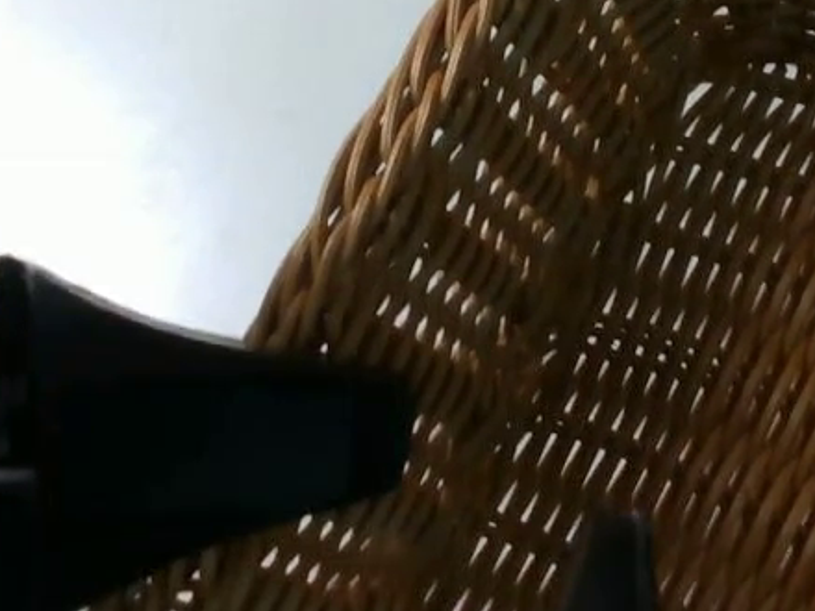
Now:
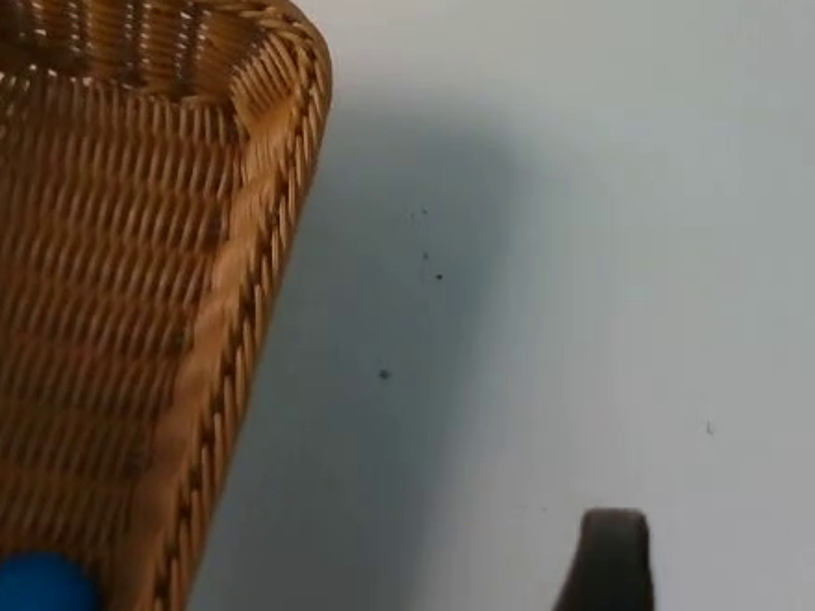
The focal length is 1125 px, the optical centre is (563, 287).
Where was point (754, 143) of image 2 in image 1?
out of view
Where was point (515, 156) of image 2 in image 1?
out of view
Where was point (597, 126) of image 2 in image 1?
out of view
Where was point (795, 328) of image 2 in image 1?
out of view
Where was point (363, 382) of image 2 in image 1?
out of view
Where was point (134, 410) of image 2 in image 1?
out of view
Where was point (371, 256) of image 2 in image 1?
out of view
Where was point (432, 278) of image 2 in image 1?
out of view
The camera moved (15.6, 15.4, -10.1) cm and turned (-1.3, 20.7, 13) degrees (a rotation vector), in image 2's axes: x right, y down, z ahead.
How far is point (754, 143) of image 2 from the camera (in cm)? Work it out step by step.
Match in image 1: out of view, so can't triangulate
Depth ≈ 52.3 cm
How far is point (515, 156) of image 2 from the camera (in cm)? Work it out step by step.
Match in image 1: out of view, so can't triangulate
Depth ≈ 51.0 cm
